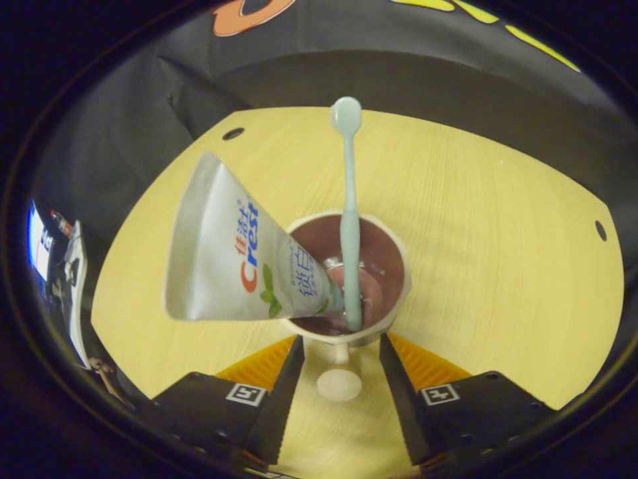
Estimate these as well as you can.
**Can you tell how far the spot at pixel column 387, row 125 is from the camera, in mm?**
330 millimetres.

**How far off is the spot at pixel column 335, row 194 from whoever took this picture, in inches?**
10 inches.

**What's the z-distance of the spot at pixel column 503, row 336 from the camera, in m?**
0.13 metres.

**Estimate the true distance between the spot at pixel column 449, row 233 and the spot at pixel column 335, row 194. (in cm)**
15 centimetres.

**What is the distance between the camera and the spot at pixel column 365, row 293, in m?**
0.19 metres.

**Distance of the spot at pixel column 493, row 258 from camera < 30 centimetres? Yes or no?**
Yes.

